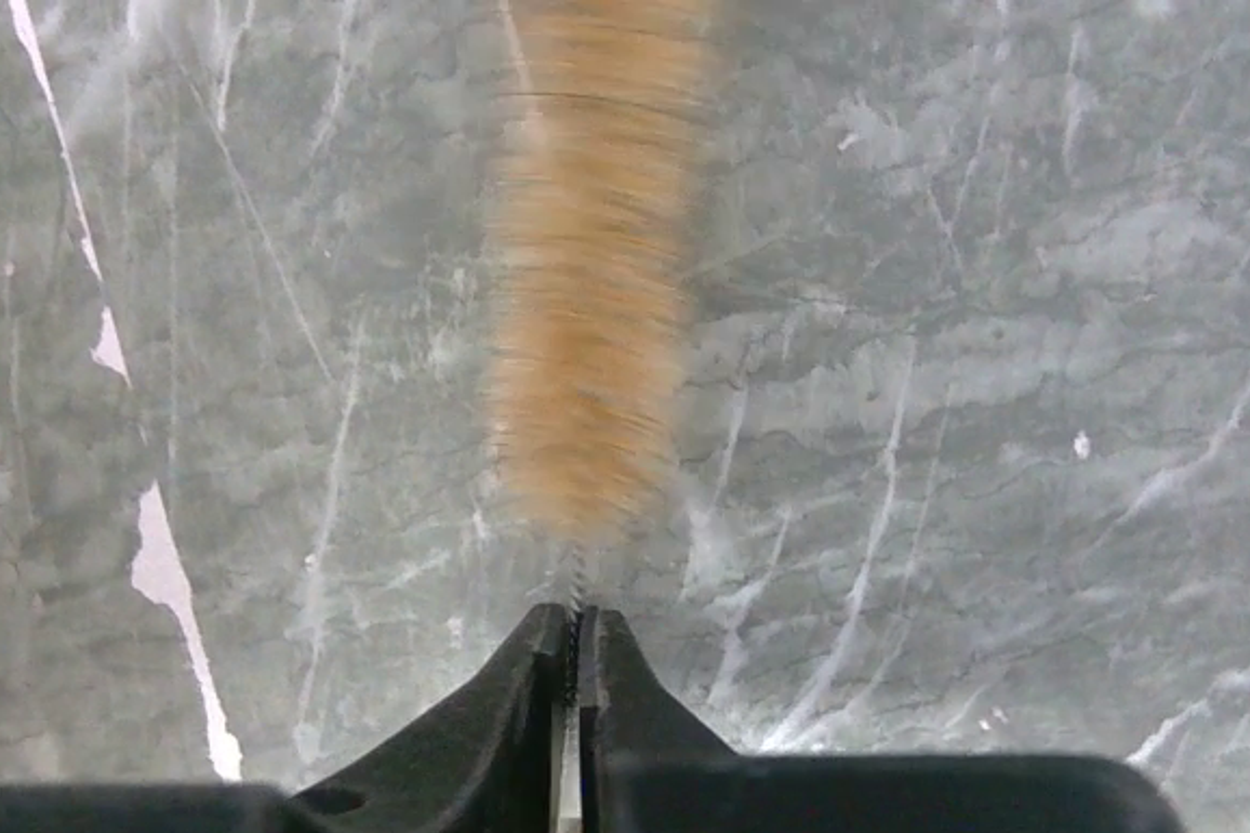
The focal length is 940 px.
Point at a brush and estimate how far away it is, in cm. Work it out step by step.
Location: (610, 63)
Edges: (500, 264), (679, 278)
Span in pixels = √((679 − 500)² + (278 − 264)²) = 180 px
Real span ≈ 2.7 cm
Distance = focal length × real span ÷ span in pixels = 940 × 2.7 ÷ 180 = 14.1 cm
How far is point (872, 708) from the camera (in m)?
0.15
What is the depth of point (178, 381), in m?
0.15
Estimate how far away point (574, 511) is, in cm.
14.8
